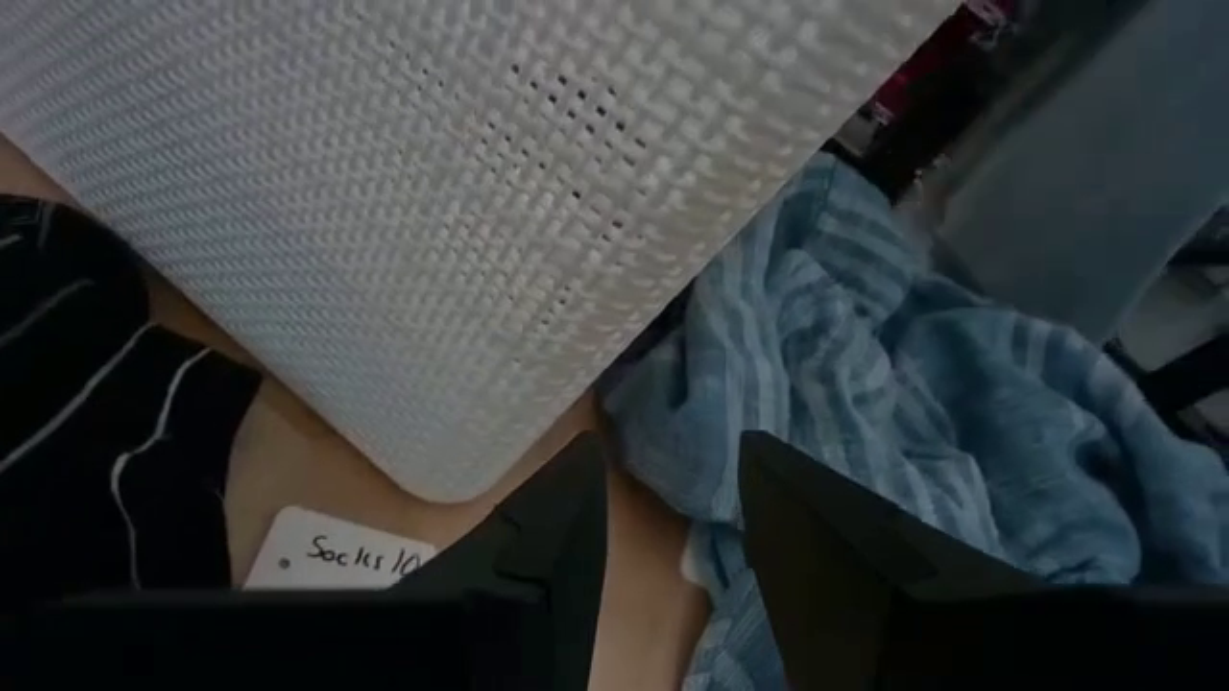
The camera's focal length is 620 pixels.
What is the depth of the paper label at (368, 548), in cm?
17.5
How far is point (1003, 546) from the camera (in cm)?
28.5
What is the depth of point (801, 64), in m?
0.085
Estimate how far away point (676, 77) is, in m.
0.090
